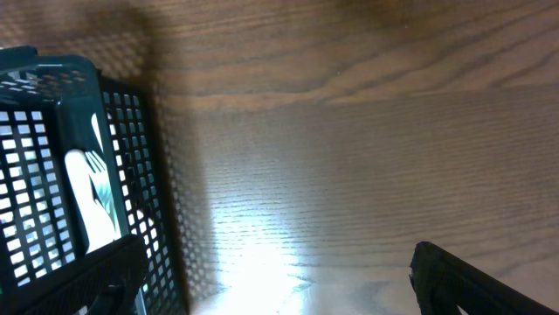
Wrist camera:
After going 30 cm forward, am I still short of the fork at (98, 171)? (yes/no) No.
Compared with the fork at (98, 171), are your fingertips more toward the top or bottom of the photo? Bottom.
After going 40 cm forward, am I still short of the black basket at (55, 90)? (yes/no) No.
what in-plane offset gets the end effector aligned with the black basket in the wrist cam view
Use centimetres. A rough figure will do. 20 cm left, 2 cm up.
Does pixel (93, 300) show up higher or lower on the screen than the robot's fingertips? Lower.
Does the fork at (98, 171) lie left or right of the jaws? Left.
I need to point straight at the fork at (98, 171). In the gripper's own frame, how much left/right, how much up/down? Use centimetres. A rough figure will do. 18 cm left, 6 cm down.
